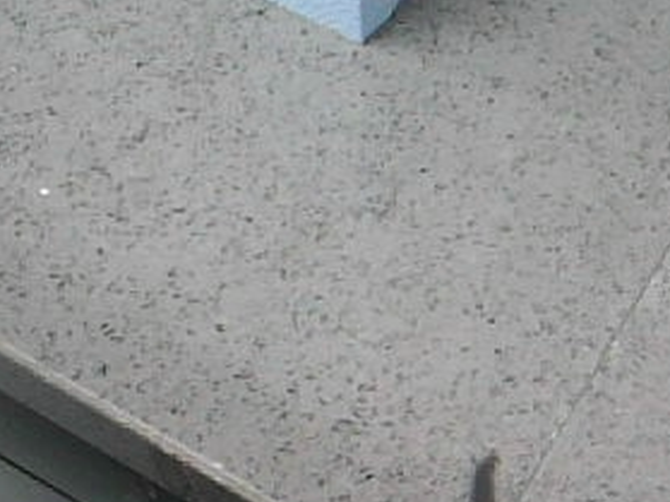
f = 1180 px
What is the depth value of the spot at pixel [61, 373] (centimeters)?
34.8 centimeters.
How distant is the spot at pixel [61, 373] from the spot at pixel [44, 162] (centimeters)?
7.7 centimeters.
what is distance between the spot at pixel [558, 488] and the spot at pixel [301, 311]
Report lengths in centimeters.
9.3 centimeters.
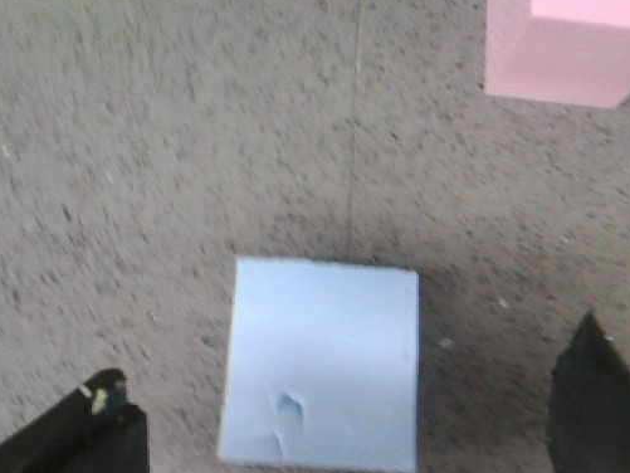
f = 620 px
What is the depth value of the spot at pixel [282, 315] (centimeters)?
19.7 centimeters.
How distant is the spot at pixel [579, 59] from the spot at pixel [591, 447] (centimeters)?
20.1 centimeters.
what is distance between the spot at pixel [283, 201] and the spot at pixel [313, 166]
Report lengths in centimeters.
2.1 centimeters.
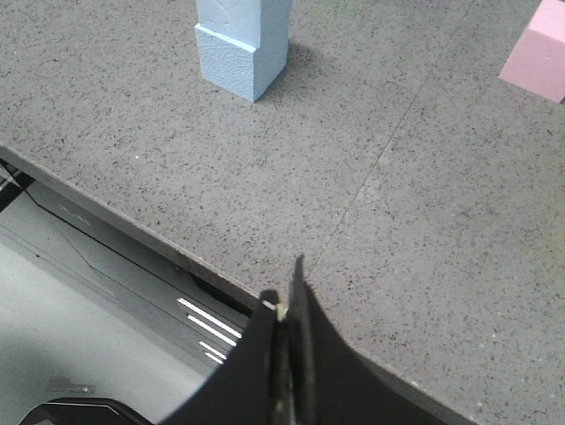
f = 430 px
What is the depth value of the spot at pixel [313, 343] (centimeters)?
8.5 centimeters.
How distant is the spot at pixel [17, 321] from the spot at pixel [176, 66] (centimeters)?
108.5 centimeters.
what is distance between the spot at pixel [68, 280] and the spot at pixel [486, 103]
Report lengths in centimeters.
121.2 centimeters.
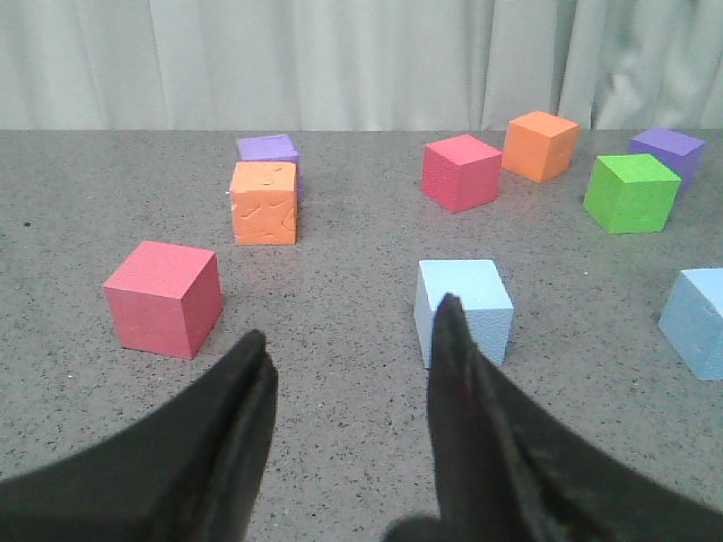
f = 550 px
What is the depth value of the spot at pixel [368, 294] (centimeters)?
49.1 centimeters.
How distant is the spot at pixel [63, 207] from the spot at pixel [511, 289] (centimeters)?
47.5 centimeters.
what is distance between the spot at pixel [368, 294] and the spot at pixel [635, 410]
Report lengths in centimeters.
22.3 centimeters.
